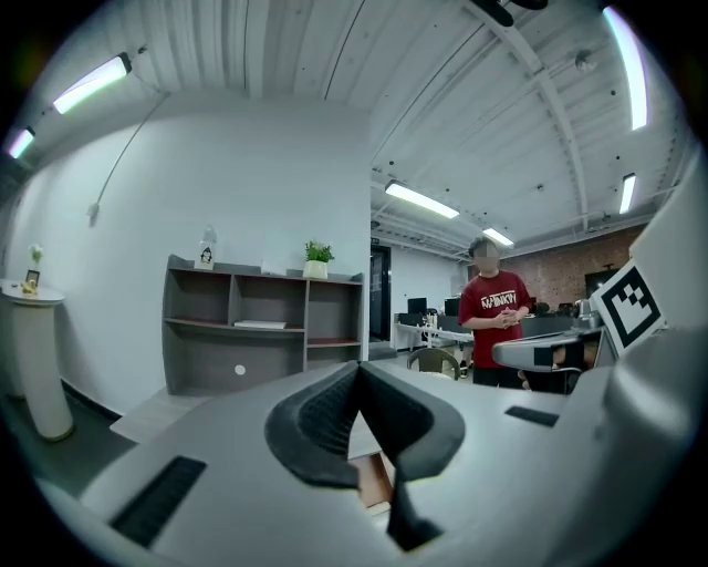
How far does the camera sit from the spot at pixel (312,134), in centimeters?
88.5 cm
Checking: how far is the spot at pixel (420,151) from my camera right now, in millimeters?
1505 mm
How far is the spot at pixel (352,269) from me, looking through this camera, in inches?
34.1 in
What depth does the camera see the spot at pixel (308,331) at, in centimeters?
74.3 cm
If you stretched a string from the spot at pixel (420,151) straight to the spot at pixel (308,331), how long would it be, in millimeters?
2075 mm
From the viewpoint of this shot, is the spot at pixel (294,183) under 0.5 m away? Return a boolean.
false
